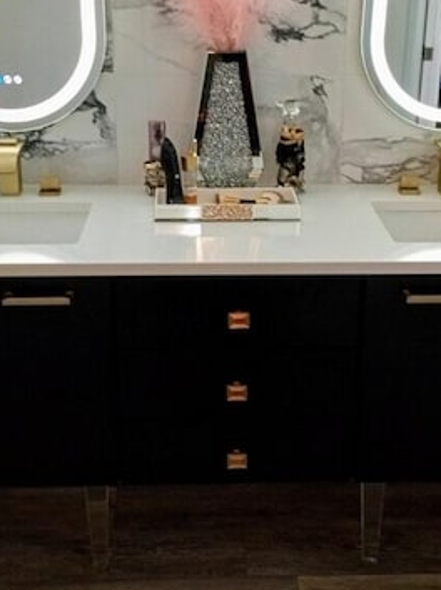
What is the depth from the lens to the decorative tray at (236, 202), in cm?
205.5
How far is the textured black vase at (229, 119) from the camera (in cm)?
216.0
